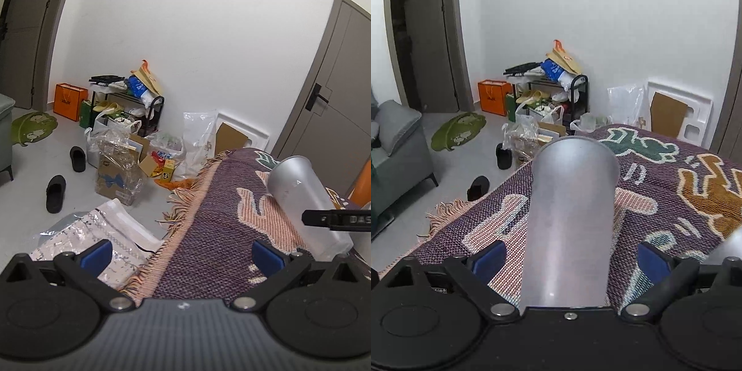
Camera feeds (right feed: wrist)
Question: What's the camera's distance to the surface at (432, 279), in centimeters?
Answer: 7.9

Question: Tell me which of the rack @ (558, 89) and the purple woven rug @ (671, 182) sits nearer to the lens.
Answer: purple woven rug

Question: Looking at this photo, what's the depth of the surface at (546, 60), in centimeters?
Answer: 152.0

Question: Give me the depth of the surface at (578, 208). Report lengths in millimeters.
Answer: 158

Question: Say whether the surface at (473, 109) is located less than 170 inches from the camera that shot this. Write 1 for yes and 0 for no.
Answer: 1

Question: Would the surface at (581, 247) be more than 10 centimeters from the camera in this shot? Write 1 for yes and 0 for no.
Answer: 1

